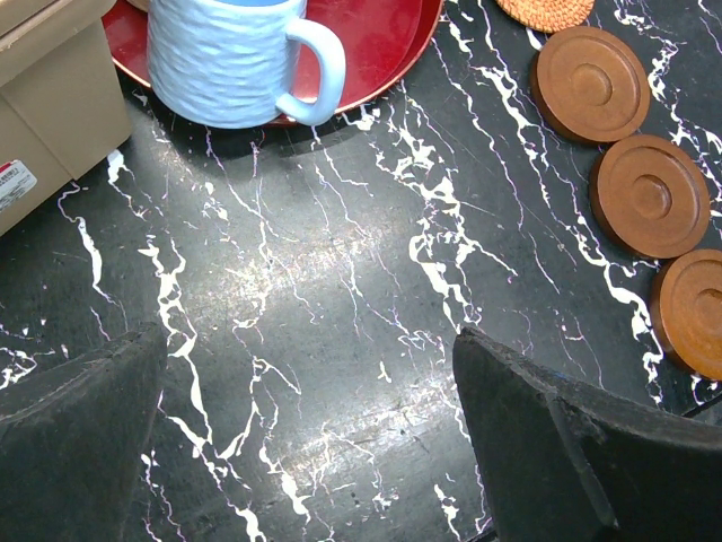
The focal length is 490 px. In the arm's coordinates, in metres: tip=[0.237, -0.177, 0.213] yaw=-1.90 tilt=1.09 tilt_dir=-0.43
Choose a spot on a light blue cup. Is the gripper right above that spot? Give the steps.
Light blue cup: pixel (223, 42)
Where the gripper would land: (259, 356)
Offset right in the image ≈ -0.033 m
Offset up in the image ≈ 0.170 m
Image right, in the arm's axes = (cos(yaw), sin(yaw)) = (cos(-1.90), sin(-1.90)) = (-0.323, -0.946)
Image up, in the arm's axes = (-sin(yaw), cos(yaw)) = (0.946, -0.323)
Move = offset right × image right + offset up × image up = -0.033 × (-0.323, -0.946) + 0.170 × (0.946, -0.323) = (0.171, -0.024) m
Target = tip + move = (0.237, -0.177) + (0.171, -0.024) = (0.408, -0.201) m
Length of the move = √(0.171² + (-0.024)²) = 0.173 m
Lined up (within 0.02 m)? 0.173 ≥ 0.02, so no
